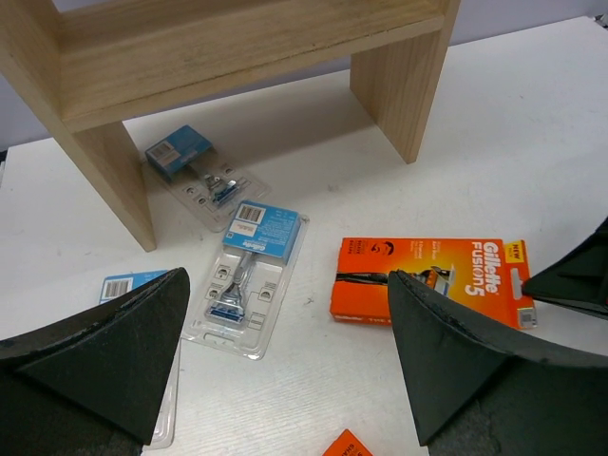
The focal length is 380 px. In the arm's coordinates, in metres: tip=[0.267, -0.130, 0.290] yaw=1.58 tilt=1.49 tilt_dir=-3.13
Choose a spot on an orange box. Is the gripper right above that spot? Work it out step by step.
Orange box: at (480, 273)
Where the gripper would land: (311, 405)
Gap right in the image ~ 0.174 m
Gap up in the image ~ 0.112 m
Image right, in the arm's axes = (cos(yaw), sin(yaw)) = (cos(1.58), sin(1.58)) = (-0.009, 1.000)
Image up, in the arm's axes = (-sin(yaw), cos(yaw)) = (-1.000, -0.009)
Move = gap right * image right + gap up * image up = 0.174 * (-0.009, 1.000) + 0.112 * (-1.000, -0.009) = (-0.114, 0.173) m
New position = tip + move = (0.267, -0.130) + (-0.114, 0.173) = (0.153, 0.043) m
Distance to move = sqrt((-0.114)**2 + 0.173**2) = 0.207 m
Lined up (within 0.02 m)? 0.207 >= 0.02, so no
